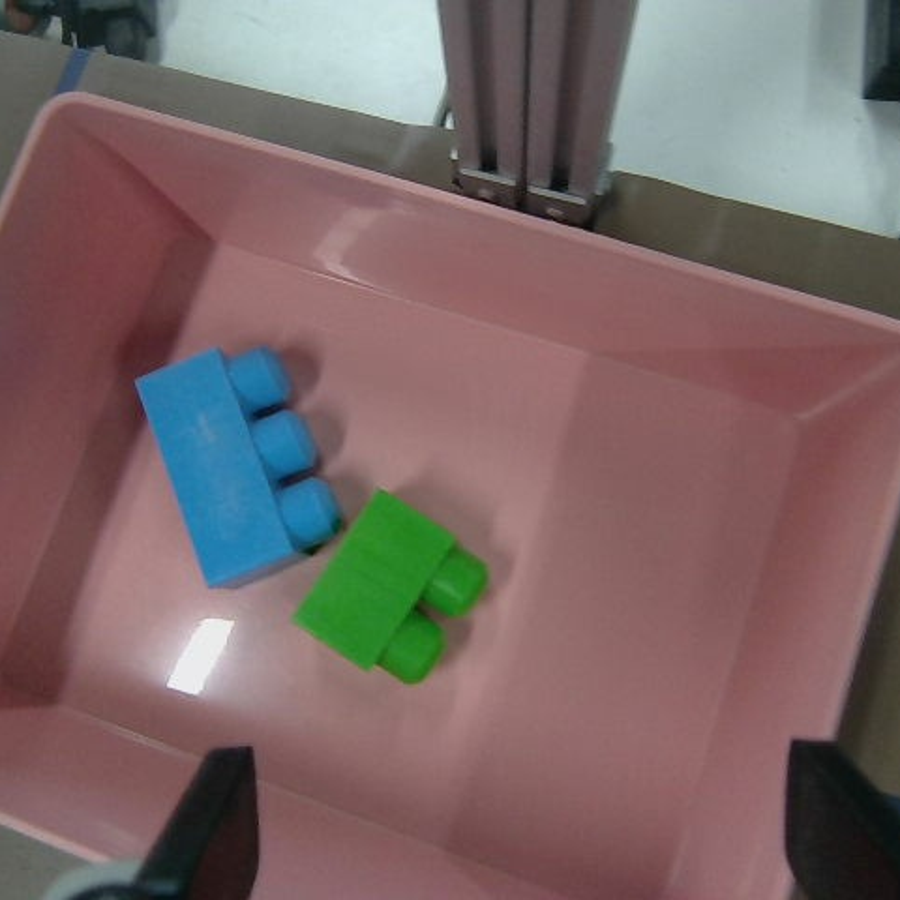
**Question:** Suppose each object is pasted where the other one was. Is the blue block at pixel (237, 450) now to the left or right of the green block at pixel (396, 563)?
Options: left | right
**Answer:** right

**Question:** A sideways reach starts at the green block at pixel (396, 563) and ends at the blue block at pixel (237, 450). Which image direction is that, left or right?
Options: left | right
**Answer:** left

